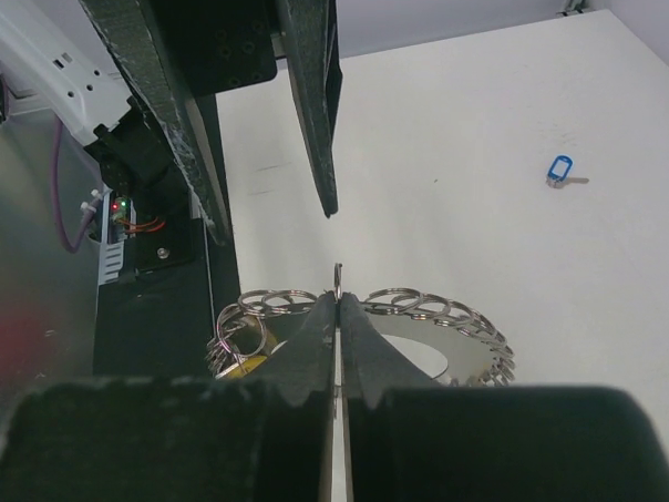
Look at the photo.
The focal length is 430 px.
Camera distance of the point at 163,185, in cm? 51.9 cm.
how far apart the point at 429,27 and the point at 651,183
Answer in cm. 47.3 cm.
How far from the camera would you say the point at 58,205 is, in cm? 58.0 cm.
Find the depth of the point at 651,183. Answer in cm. 54.7 cm.
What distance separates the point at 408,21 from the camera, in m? 0.778 m.
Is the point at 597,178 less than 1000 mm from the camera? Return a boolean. True
